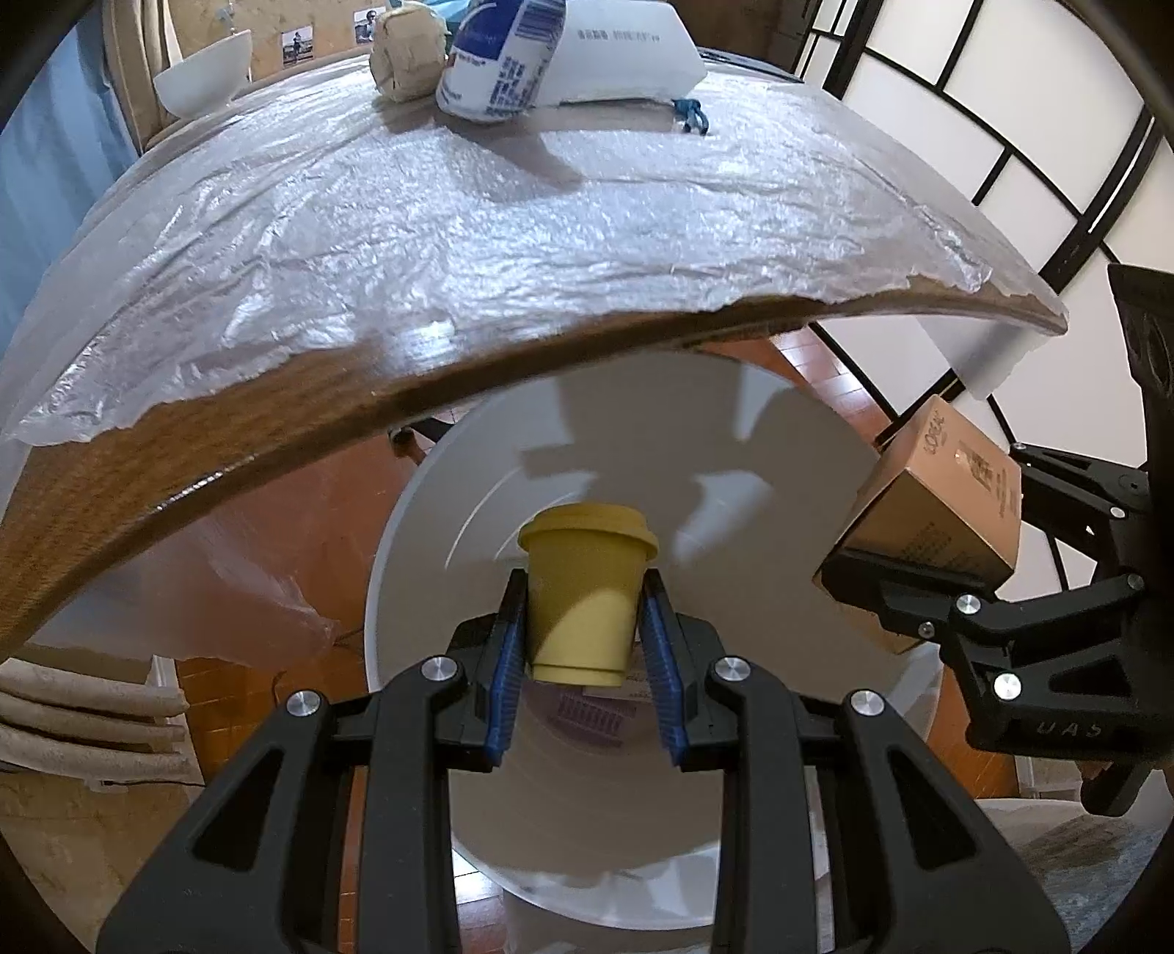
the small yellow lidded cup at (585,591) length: 4.3 cm
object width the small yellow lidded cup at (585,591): 2.7 cm
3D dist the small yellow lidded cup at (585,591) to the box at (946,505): 9.4 cm
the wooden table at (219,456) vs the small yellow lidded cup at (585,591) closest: the wooden table
